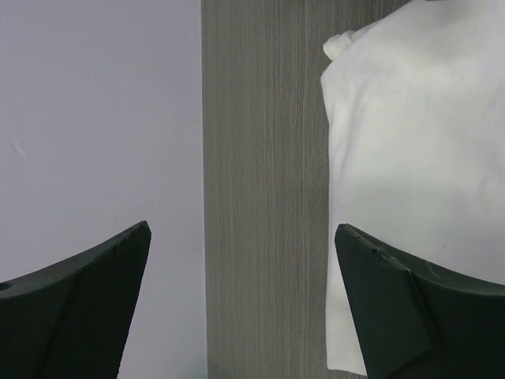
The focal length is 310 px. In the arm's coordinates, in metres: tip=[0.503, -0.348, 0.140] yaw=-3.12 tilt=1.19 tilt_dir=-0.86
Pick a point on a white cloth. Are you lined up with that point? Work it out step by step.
White cloth: at (414, 88)
Going straight down, the gripper lands at: (351, 215)
Error right in the picture: about 0.033 m
Error up in the picture: about 0.071 m
Picture right, in the arm's axes = (cos(yaw), sin(yaw)) = (cos(-3.12), sin(-3.12)) = (-1.000, -0.022)
Picture up, in the arm's axes = (-sin(yaw), cos(yaw)) = (0.022, -1.000)
Move = error right * picture right + error up * picture up = 0.033 * (-1.000, -0.022) + 0.071 * (0.022, -1.000) = (-0.031, -0.072) m
Target = tip + move = (0.503, -0.348) + (-0.031, -0.072) = (0.472, -0.420) m
Length of the move = sqrt((-0.031)^2 + (-0.072)^2) = 0.078 m
Lined up (within 0.02 m)? 0.078 >= 0.02, so no
